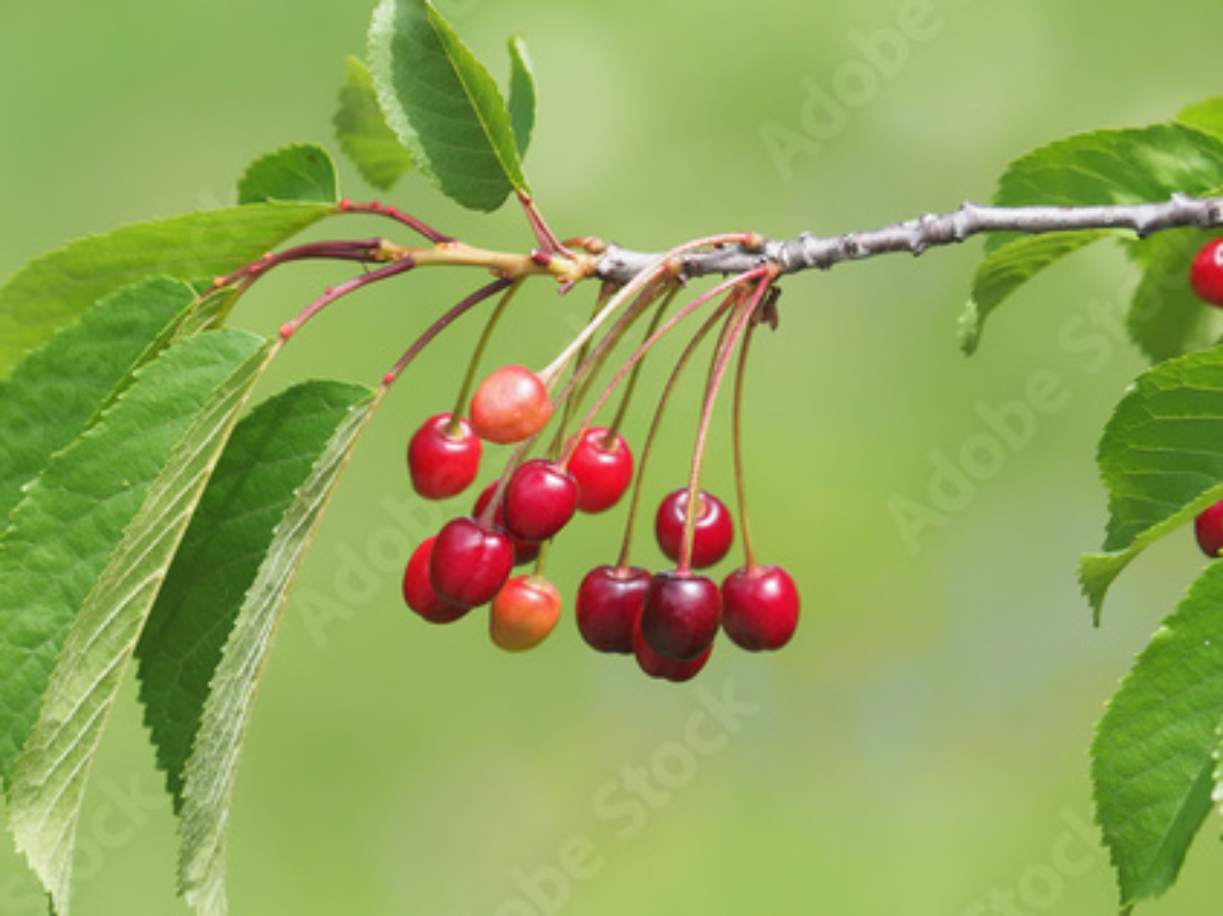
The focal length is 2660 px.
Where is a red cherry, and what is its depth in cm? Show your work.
Pixel: (611, 608)
Edges: (602, 651), (617, 570)
Apparent size = √((617 - 602)² + (651 - 570)²) = 82 px
Physical size ≈ 1.5 cm
Depth = focal length × physical size / apparent size = 2660 × 1.5 / 82 = 48.7 cm
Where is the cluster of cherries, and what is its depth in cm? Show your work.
Pixel: (545, 510)
Edges: (409, 460), (782, 645)
Apparent size = √((782 - 409)² + (645 - 460)²) = 416 px
Physical size ≈ 7.3 cm
Depth = focal length × physical size / apparent size = 2660 × 7.3 / 416 = 46.7 cm
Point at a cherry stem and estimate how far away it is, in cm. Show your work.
Pixel: (709, 403)
Edges: (677, 570), (767, 270)
Apparent size = √((767 - 677)² + (570 - 270)²) = 313 px
Physical size ≈ 5.5 cm
Depth = focal length × physical size / apparent size = 2660 × 5.5 / 313 = 46.7 cm
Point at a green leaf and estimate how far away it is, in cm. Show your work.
Pixel: (96, 579)
Edges: (10, 827), (200, 336)
Apparent size = √((200 - 10)² + (827 - 336)²) = 526 px
Physical size ≈ 8.5 cm
Depth = focal length × physical size / apparent size = 2660 × 8.5 / 526 = 43.0 cm
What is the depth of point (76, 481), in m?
0.43
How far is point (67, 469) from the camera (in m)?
0.43
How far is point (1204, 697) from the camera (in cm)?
40.8
